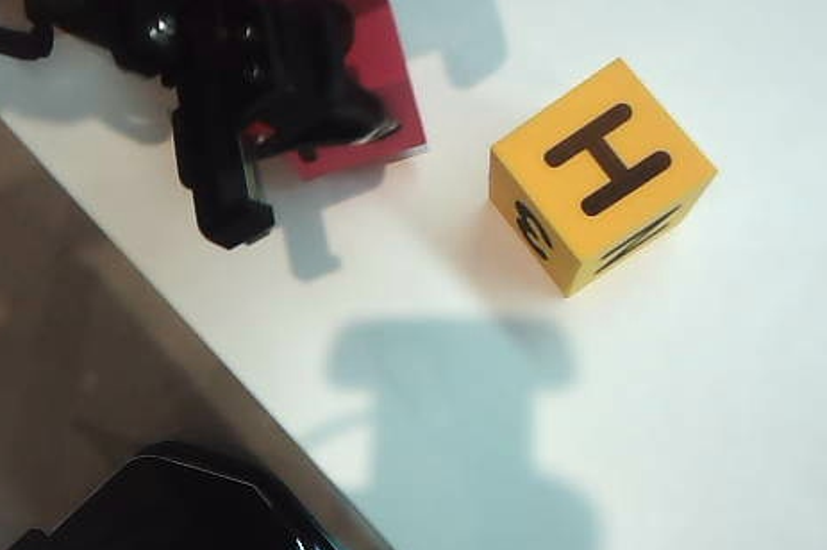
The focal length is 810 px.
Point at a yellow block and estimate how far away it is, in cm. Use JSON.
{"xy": [599, 175], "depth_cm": 25.8}
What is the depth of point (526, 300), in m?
0.305
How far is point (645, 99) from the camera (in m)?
0.260
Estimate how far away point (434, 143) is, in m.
0.323
